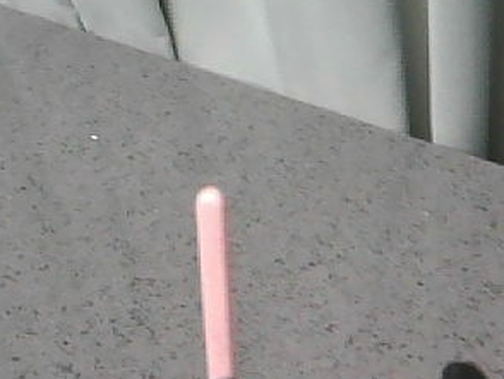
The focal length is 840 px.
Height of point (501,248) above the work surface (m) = 0.00
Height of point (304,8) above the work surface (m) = 0.08
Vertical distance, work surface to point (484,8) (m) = 0.09
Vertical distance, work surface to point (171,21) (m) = 0.03
